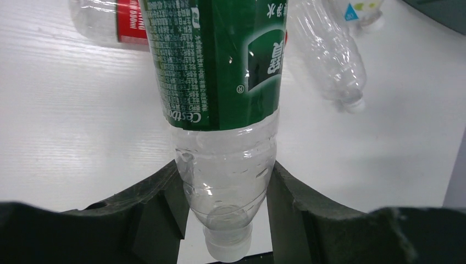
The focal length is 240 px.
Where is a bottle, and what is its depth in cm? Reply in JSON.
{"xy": [324, 44], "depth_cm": 35.8}
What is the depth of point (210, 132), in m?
0.094
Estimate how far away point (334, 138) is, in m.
0.420
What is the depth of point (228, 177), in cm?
10.6
